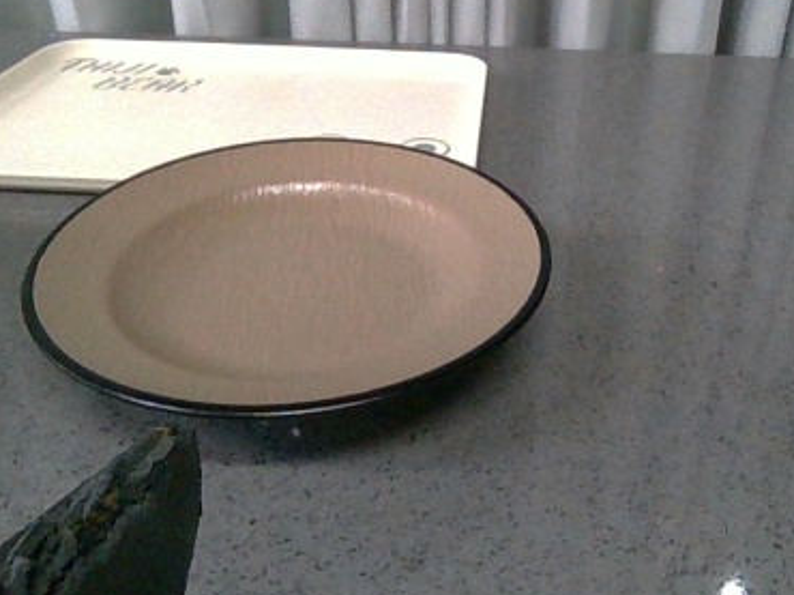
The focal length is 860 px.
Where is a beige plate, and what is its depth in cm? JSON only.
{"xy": [290, 271], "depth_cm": 40.3}
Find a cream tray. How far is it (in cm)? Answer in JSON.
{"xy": [183, 104], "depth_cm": 64.0}
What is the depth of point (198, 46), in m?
0.749
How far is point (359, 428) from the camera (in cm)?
34.1
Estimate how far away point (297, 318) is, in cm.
36.8
